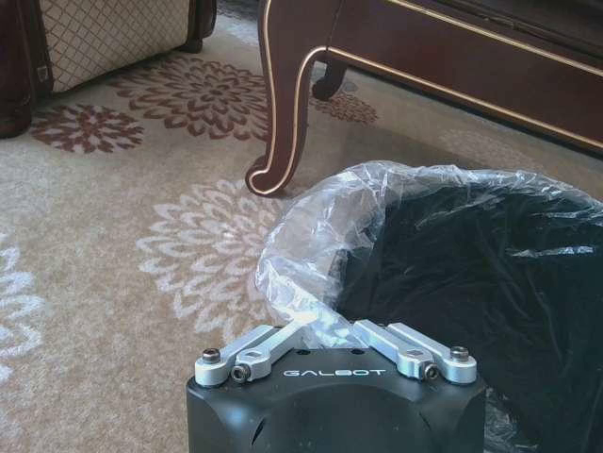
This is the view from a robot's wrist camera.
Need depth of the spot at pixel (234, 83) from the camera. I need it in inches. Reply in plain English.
The spot at pixel (234, 83) is at a depth of 47.9in.

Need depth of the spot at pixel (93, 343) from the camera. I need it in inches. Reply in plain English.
The spot at pixel (93, 343) is at a depth of 17.7in.

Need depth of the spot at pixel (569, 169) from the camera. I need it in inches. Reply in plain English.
The spot at pixel (569, 169) is at a depth of 58.6in.

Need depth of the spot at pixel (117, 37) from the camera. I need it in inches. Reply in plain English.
The spot at pixel (117, 37) is at a depth of 35.3in.

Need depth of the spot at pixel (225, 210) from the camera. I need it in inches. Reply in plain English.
The spot at pixel (225, 210) is at a depth of 28.0in.

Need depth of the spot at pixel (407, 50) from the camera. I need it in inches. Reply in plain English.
The spot at pixel (407, 50) is at a depth of 22.3in.

